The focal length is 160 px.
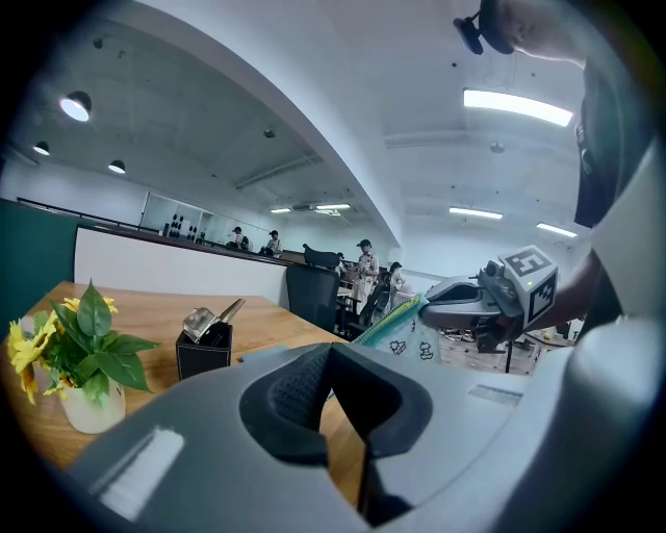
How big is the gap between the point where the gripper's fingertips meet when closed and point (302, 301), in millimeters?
1034

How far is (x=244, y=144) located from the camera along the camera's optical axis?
2.716 metres

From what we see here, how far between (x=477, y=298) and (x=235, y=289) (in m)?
0.960

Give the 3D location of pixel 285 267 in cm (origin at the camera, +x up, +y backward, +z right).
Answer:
(-1.4, -105.6, -33.0)

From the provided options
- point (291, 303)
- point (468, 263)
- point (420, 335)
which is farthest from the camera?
point (468, 263)

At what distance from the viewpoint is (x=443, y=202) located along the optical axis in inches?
133.50

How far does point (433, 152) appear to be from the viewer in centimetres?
216.2

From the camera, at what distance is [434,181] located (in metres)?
2.868

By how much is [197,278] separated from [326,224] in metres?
5.141

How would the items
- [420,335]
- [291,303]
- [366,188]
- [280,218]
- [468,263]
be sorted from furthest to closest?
1. [280,218]
2. [468,263]
3. [366,188]
4. [291,303]
5. [420,335]

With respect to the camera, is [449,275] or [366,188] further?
[449,275]

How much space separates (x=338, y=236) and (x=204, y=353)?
204.47 inches

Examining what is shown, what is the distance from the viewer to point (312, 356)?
88 millimetres

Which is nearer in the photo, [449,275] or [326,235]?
[449,275]

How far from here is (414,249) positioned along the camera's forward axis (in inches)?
162.35

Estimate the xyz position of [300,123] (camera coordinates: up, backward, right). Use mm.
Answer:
(1222, -1066, -286)

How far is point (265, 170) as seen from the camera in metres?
3.840

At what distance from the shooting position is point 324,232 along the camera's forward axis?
5454 millimetres

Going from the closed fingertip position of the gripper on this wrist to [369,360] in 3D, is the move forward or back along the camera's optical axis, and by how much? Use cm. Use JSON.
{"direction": "back", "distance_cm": 3.0}

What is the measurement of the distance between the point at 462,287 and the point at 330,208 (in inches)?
200.16

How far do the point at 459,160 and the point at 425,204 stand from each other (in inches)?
67.48

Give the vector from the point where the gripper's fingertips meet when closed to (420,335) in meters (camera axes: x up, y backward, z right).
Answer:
(-0.041, -0.074, 0.109)

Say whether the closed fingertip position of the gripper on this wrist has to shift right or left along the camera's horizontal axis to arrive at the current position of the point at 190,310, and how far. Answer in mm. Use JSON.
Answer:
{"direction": "left", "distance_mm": 536}

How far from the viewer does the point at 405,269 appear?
4141 mm

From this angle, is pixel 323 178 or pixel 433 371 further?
pixel 323 178

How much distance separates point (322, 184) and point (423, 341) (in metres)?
4.623

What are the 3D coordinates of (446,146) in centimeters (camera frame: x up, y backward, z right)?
(197.6, -189.5, 188.3)
